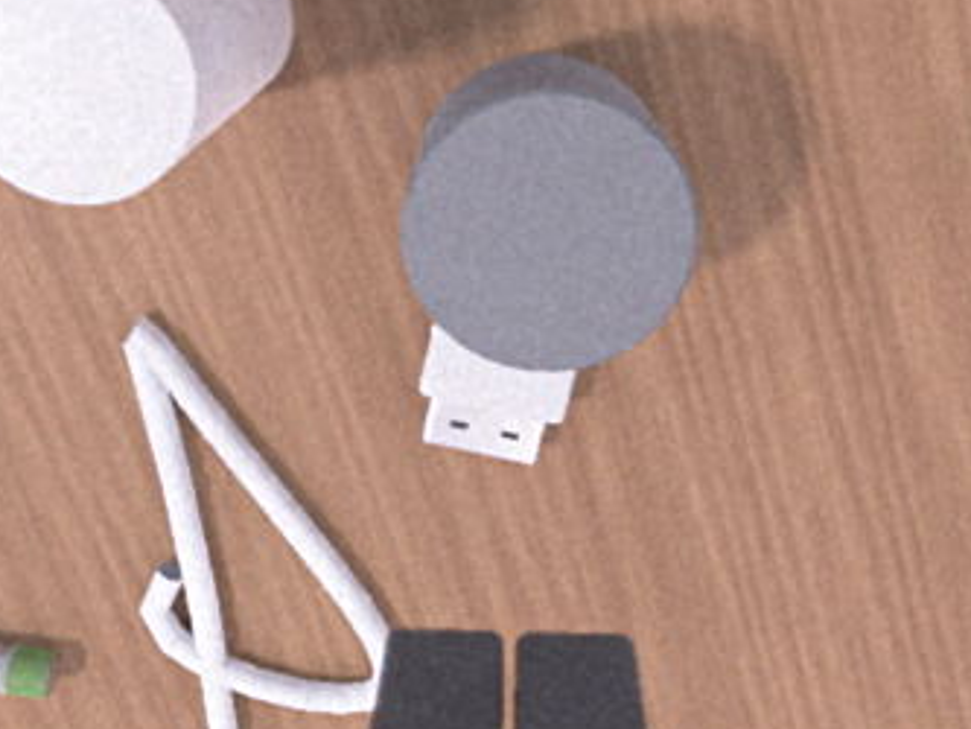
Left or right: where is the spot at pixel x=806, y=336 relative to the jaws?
Right

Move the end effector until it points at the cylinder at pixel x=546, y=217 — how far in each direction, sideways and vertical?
0.005 metres right, 0.015 metres up

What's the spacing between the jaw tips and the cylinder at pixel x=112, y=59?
0.097 metres

